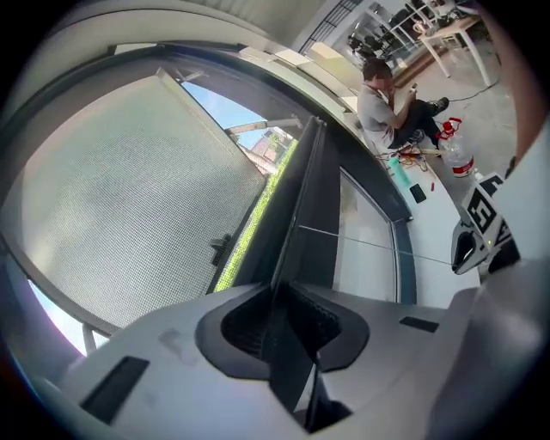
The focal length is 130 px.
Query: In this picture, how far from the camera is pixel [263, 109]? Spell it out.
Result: fifteen inches
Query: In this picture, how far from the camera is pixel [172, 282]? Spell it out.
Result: twelve inches
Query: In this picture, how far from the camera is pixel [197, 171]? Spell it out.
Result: sixteen inches
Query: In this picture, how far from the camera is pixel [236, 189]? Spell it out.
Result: twenty-one inches
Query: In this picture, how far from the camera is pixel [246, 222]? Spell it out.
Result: twenty-one inches
